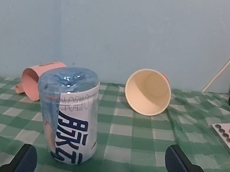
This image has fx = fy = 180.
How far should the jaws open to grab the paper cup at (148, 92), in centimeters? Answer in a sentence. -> The true width of the paper cup at (148, 92) is 8.9 cm.
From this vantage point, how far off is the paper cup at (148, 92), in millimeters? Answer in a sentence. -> The paper cup at (148, 92) has a depth from the camera of 371 mm.
